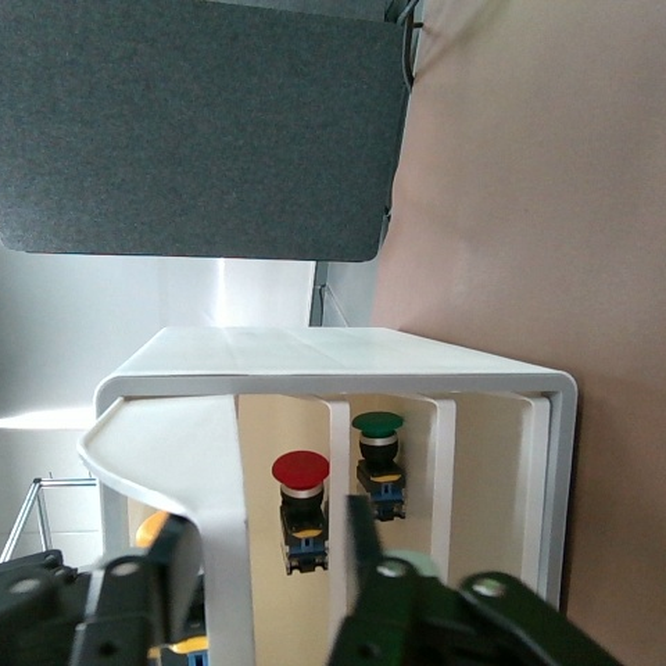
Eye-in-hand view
What distance is the red-capped button from the robot's fingertips? Measure in cm. Return JSON.
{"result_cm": 19.6}
